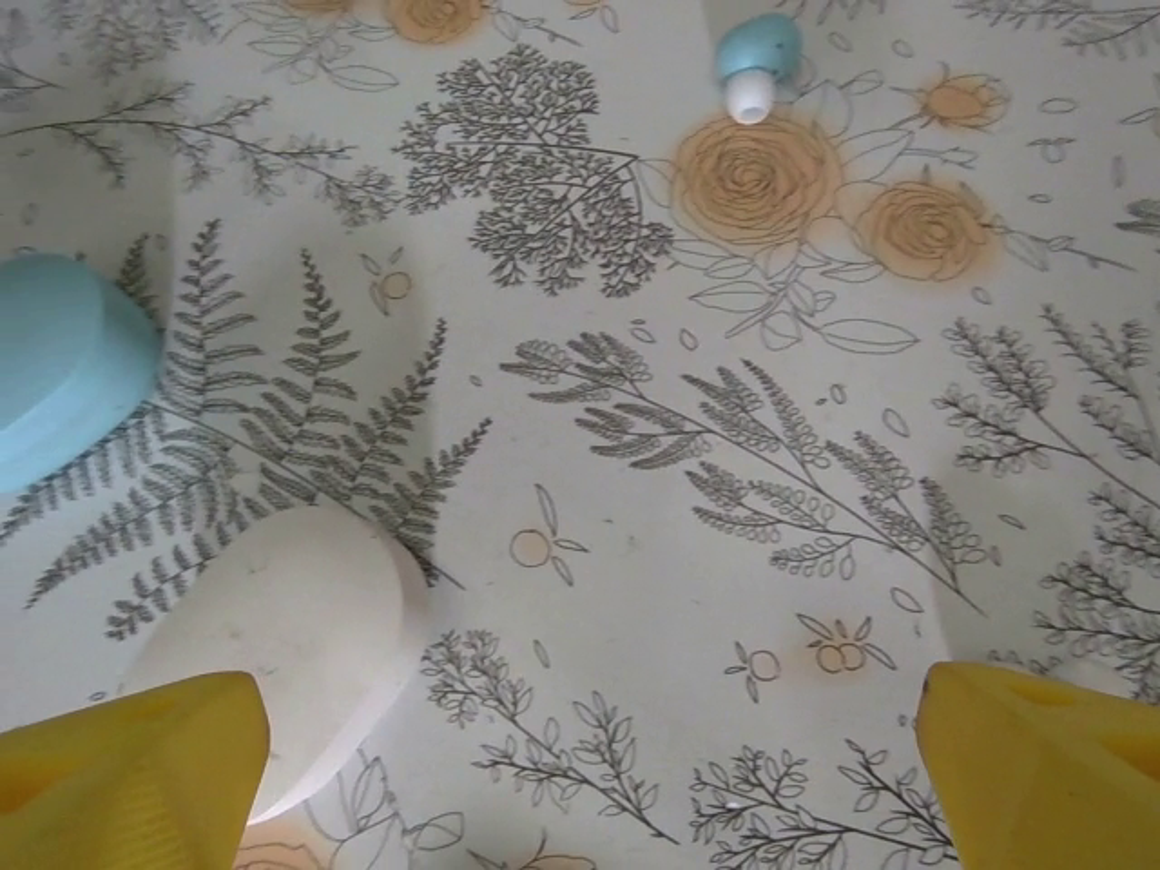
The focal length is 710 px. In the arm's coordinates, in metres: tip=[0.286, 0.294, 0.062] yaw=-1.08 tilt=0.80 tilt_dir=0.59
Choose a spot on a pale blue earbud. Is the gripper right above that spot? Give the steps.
Pale blue earbud: pixel (758, 53)
Spot straight below the gripper: (618, 703)
Offset right in the image ≈ 0.040 m
Offset up in the image ≈ 0.145 m
Image right, in the arm's axes = (cos(yaw), sin(yaw)) = (cos(-1.08), sin(-1.08)) = (0.471, -0.882)
Image up, in the arm's axes = (-sin(yaw), cos(yaw)) = (0.882, 0.471)
Move = offset right × image right + offset up × image up = 0.040 × (0.471, -0.882) + 0.145 × (0.882, 0.471) = (0.147, 0.033) m
Target = tip + move = (0.286, 0.294) + (0.147, 0.033) = (0.433, 0.327) m
Length of the move = √(0.147² + 0.033²) = 0.151 m
Lined up (within 0.02 m)? 0.151 ≥ 0.02, so no
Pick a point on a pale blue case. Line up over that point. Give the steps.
Pale blue case: pixel (78, 343)
Spot straight below the gripper: (618, 703)
Offset right in the image ≈ -0.111 m
Offset up in the image ≈ 0.073 m
Image right, in the arm's axes = (cos(yaw), sin(yaw)) = (cos(-1.08), sin(-1.08)) = (0.471, -0.882)
Image up, in the arm's axes = (-sin(yaw), cos(yaw)) = (0.882, 0.471)
Move = offset right × image right + offset up × image up = -0.111 × (0.471, -0.882) + 0.073 × (0.882, 0.471) = (0.012, 0.132) m
Target = tip + move = (0.286, 0.294) + (0.012, 0.132) = (0.298, 0.426) m
Length of the move = √(0.012² + 0.132²) = 0.133 m
Already lined up (within 0.02 m)? 0.133 ≥ 0.02, so no
